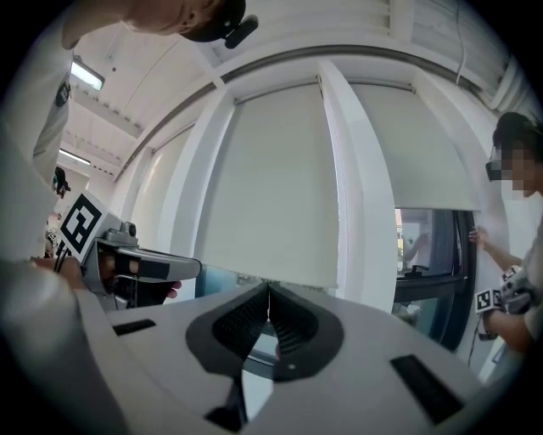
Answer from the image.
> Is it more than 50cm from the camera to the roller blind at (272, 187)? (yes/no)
yes
